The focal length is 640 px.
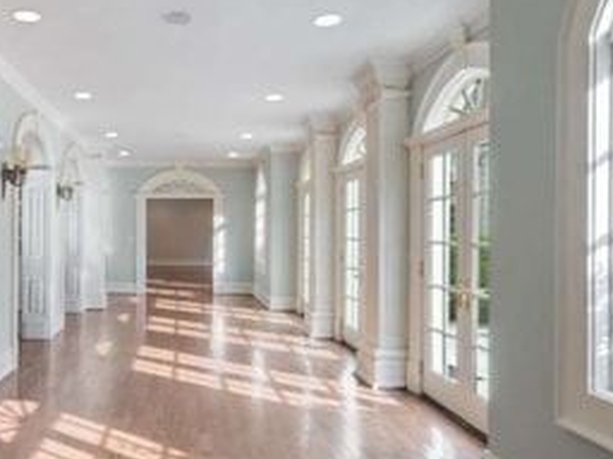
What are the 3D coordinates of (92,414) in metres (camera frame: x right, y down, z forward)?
(-1.58, 1.36, 4.45)

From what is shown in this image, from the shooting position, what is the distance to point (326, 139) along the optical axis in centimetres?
820

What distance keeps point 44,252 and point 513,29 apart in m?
5.89

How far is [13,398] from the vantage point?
4.76 m

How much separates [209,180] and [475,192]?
858cm

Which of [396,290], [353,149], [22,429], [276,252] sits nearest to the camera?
[22,429]

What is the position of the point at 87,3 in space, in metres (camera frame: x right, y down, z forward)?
(-1.38, -1.42, 3.80)

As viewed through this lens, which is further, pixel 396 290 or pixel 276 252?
pixel 276 252

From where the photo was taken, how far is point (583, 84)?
276 cm

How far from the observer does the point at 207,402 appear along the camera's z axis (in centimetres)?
496

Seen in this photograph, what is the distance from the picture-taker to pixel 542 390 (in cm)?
299

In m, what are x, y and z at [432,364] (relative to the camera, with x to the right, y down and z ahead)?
(0.93, 1.09, 5.44)

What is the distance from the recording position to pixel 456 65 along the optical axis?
479 cm

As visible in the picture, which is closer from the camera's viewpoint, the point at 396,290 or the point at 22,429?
the point at 22,429

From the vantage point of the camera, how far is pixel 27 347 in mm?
6743

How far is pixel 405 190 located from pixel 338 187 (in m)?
2.34

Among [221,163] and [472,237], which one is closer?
[472,237]

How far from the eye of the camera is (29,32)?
4284 mm

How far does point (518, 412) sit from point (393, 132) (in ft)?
10.1

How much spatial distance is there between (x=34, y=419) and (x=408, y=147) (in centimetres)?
371

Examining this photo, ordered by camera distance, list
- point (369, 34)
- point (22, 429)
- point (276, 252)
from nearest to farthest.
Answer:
point (22, 429) < point (369, 34) < point (276, 252)

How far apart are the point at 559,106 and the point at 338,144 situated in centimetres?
534

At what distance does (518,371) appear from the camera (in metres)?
3.17
